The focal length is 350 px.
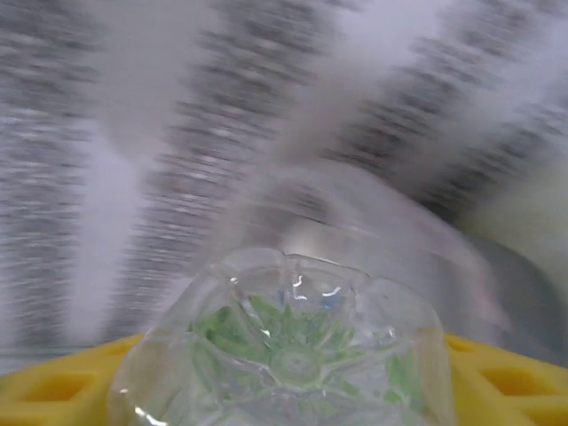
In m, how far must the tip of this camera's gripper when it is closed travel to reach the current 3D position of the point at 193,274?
0.433

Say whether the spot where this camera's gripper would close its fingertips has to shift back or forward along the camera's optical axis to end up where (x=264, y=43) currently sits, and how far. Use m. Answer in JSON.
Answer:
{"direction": "forward", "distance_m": 0.135}

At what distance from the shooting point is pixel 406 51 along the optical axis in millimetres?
242

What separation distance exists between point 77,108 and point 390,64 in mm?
231

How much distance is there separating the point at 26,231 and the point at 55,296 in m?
0.181

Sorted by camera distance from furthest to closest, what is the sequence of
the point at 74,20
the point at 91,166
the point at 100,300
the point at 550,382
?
the point at 100,300 > the point at 91,166 > the point at 74,20 > the point at 550,382

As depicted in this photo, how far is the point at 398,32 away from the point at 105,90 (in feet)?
0.676

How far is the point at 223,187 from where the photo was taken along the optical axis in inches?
13.69

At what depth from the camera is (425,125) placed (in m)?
0.303

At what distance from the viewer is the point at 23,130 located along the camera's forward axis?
0.871 feet

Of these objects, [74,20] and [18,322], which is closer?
[74,20]

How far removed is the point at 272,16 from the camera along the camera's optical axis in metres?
0.214

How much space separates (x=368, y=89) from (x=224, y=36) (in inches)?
4.46

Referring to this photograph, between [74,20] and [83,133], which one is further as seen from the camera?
[83,133]

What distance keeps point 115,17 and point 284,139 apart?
0.149 metres

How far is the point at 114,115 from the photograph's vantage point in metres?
0.263

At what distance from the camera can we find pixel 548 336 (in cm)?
30.6

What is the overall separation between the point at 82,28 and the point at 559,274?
0.457 m

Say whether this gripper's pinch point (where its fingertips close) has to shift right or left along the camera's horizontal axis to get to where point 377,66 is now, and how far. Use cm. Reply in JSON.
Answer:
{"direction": "right", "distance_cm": 6.7}

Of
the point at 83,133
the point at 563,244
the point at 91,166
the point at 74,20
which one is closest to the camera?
the point at 74,20

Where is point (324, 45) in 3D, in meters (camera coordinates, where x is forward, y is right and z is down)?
(0.233, 0.027, -0.115)

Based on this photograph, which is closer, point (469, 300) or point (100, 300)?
point (469, 300)

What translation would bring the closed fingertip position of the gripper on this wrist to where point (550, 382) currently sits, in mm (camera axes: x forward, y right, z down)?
(-28, 50, -4)

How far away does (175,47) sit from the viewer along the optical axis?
0.224m

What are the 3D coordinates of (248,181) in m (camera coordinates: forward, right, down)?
(0.344, -0.035, -0.035)

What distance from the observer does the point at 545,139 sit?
1.093ft

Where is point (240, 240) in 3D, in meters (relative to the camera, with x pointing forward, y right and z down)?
(0.397, -0.049, 0.026)
